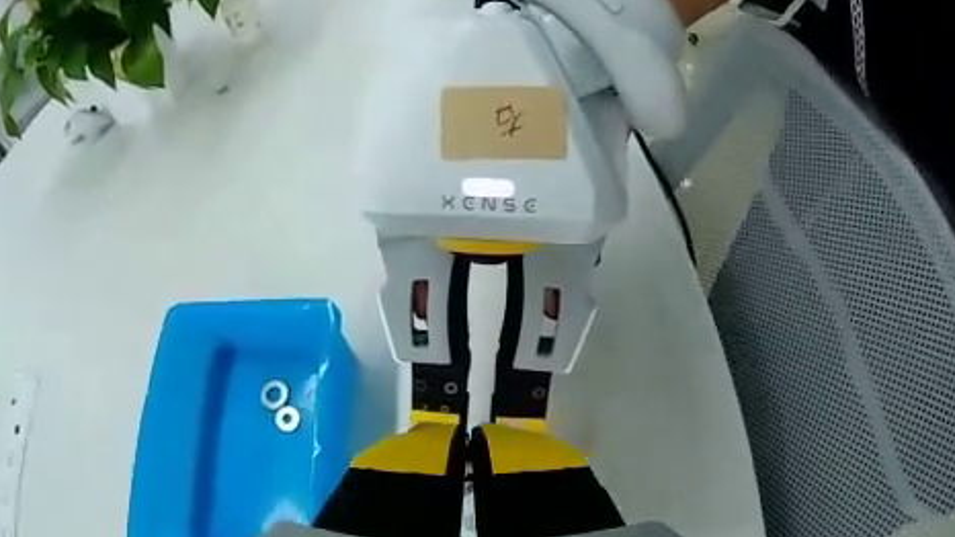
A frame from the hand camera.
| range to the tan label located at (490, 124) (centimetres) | 8.5 |
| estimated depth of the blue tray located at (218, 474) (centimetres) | 20.4 |
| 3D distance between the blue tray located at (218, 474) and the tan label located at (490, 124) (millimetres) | 262 |
